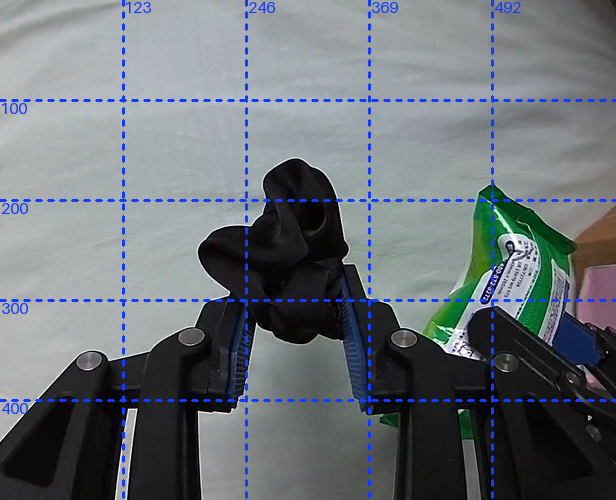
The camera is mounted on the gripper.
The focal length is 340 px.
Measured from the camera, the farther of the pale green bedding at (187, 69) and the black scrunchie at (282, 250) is the pale green bedding.
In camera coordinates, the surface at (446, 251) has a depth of twenty-three centimetres.
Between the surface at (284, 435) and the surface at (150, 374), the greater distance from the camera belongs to the surface at (284, 435).
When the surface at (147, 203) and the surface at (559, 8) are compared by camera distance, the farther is the surface at (559, 8).
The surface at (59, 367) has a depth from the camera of seventeen centimetres.
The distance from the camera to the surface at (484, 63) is twenty-four centimetres.
